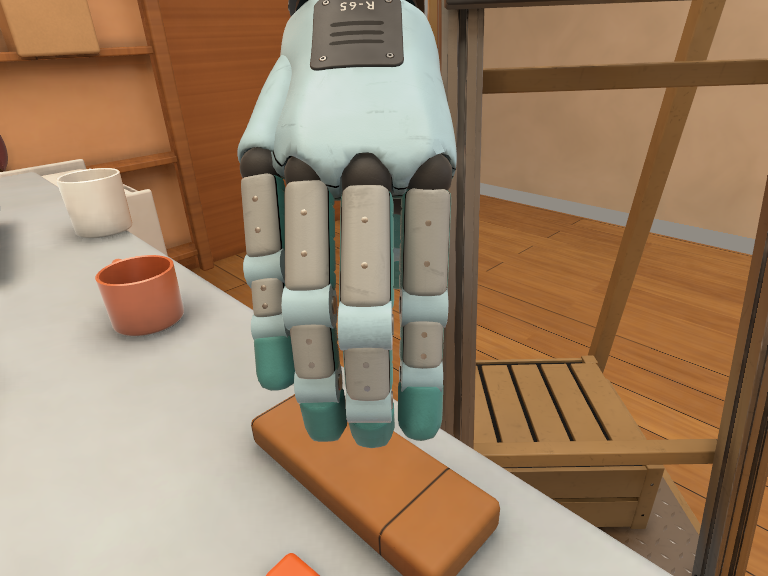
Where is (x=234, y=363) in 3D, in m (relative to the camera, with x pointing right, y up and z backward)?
(-0.128, -0.065, -0.424)

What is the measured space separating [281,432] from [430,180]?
0.217 m

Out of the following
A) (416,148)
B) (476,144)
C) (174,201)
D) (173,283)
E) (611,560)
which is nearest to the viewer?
(416,148)

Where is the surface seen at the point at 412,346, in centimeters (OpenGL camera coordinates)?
(1.0, -2.0, -17.1)

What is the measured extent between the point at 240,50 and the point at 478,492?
247.7cm

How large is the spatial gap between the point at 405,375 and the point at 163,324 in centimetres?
36.8

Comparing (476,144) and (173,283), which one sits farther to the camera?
(476,144)

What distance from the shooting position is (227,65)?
7.493 ft

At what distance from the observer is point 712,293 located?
2079mm

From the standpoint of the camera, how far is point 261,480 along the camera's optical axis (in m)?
0.311

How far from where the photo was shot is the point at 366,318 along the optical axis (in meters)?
0.149

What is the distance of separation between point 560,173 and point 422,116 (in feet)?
10.931

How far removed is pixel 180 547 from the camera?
272 mm

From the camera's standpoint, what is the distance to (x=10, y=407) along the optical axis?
1.254ft

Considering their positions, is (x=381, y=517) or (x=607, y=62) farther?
(x=607, y=62)

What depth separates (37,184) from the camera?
993mm

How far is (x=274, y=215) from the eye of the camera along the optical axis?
17.0 cm

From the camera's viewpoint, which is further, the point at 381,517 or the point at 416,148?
the point at 381,517

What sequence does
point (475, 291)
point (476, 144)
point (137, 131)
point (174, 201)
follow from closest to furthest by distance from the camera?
point (476, 144), point (475, 291), point (137, 131), point (174, 201)

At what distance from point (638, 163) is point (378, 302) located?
10.391 ft

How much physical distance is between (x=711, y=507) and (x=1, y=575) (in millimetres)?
885

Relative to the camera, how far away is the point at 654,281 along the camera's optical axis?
2193 mm

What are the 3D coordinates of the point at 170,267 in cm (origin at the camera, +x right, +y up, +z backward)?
(-20.2, 1.9, -46.9)
